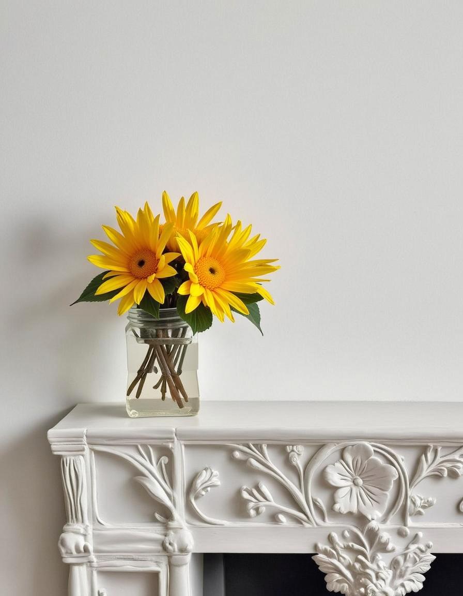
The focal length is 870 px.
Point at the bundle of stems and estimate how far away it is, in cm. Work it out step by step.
Location: (165, 361)
Edge pixels: (161, 399), (165, 329)
Apparent span = √((165 - 161)² + (399 - 329)²) = 70 px
Actual span ≈ 8.7 cm
Depth = focal length · actual span / apparent span = 870 · 8.7 / 70 = 108.1 cm
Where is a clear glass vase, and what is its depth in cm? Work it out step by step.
Location: (161, 365)
Edge pixels: (160, 309), (167, 415)
Apparent span = √((167 - 160)² + (415 - 309)²) = 106 px
Actual span ≈ 13.5 cm
Depth = focal length · actual span / apparent span = 870 · 13.5 / 106 = 110.8 cm
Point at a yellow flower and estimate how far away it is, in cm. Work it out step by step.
Location: (134, 258)
Edge pixels: (126, 311), (146, 203)
Apparent span = √((146 - 126)² + (311 - 203)²) = 110 px
Actual span ≈ 13.6 cm
Depth = focal length · actual span / apparent span = 870 · 13.6 / 110 = 107.6 cm
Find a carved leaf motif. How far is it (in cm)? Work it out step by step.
Location: (274, 473)
Edge pixels: (246, 445), (306, 525)
Apparent span = √((306 - 246)² + (525 - 445)²) = 100 px
Actual span ≈ 12.5 cm
Depth = focal length · actual span / apparent span = 870 · 12.5 / 100 = 108.8 cm
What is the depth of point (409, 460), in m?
1.084
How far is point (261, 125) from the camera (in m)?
1.173
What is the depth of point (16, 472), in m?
1.204
